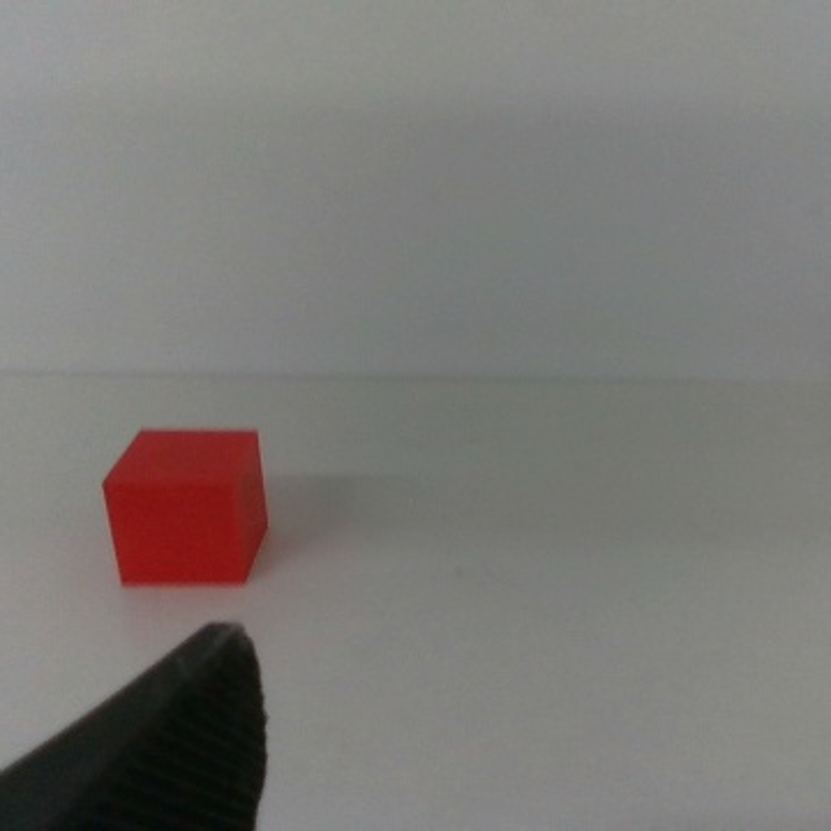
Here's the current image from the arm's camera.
Set the gripper width for the red cube: how wide is it? Answer in mm. Answer in JSON.
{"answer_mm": 66}

How far off is the red cube from whoever took this picture? Answer in mm. Answer in JSON.
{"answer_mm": 430}

